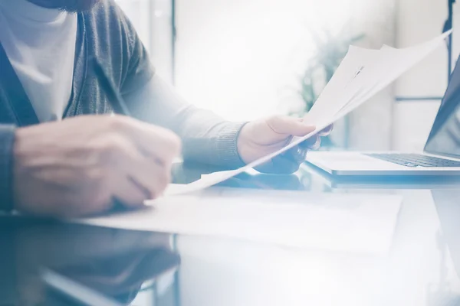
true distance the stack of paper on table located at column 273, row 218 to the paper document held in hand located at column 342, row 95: 20.7 cm
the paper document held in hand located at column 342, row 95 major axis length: 30.7 cm
